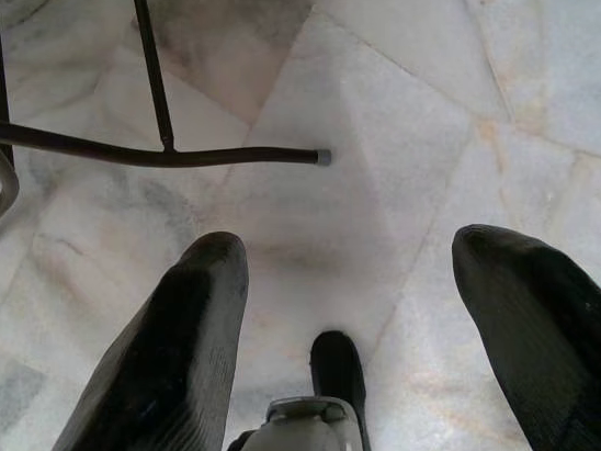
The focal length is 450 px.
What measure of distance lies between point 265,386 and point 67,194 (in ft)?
1.576

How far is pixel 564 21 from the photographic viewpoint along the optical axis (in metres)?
0.682

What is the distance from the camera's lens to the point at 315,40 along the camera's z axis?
74.2 centimetres

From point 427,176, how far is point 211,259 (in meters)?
0.635

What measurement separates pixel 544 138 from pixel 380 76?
0.271 m

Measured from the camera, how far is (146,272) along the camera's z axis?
0.728 m

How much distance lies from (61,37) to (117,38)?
0.118 meters

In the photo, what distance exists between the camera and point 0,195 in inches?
24.06

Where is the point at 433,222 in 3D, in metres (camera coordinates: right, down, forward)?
(0.200, -0.005, 0.660)

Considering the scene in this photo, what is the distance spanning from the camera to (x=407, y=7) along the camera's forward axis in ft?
2.378

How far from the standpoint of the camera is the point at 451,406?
0.618 metres

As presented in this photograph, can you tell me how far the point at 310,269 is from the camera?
0.680 metres

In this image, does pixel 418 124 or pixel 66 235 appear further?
pixel 66 235

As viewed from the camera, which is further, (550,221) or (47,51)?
(47,51)

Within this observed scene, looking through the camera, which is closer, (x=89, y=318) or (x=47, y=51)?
(x=89, y=318)

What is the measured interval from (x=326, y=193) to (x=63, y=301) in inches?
18.86

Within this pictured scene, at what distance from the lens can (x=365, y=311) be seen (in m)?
0.656

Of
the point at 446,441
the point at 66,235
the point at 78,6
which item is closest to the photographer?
the point at 446,441

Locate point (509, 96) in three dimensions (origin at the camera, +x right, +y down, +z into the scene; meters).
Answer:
(0.326, -0.202, 0.676)

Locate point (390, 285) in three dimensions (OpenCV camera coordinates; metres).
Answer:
(0.134, 0.089, 0.655)

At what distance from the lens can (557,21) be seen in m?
0.684

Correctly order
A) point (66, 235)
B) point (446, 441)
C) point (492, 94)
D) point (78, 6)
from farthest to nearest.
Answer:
1. point (78, 6)
2. point (66, 235)
3. point (492, 94)
4. point (446, 441)

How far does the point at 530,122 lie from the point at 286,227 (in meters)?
0.409
